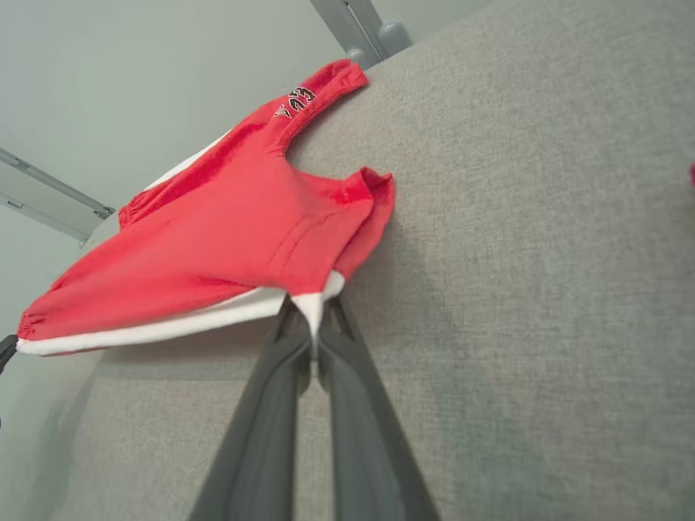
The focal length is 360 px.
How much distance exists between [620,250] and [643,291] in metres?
0.02

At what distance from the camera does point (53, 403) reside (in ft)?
1.03

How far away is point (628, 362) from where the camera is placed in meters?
0.12

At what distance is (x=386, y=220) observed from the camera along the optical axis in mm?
182

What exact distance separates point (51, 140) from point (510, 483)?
112.2 centimetres

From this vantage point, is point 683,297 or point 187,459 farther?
point 187,459

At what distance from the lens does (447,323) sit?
0.15m

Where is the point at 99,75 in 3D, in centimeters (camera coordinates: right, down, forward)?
(-49.1, -37.1, 64.3)

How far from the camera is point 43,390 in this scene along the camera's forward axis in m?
0.34

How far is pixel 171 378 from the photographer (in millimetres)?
229

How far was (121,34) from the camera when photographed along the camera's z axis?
56.9 centimetres

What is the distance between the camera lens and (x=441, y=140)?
20.4 centimetres

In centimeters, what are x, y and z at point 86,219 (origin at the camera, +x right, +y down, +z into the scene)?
(-86.2, -13.6, 107.5)

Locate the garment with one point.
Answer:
(214, 253)

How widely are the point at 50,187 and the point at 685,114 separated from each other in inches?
50.07

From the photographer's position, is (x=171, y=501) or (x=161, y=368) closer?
(x=171, y=501)

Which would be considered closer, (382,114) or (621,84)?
(621,84)

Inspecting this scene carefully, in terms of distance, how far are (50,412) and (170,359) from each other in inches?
7.85
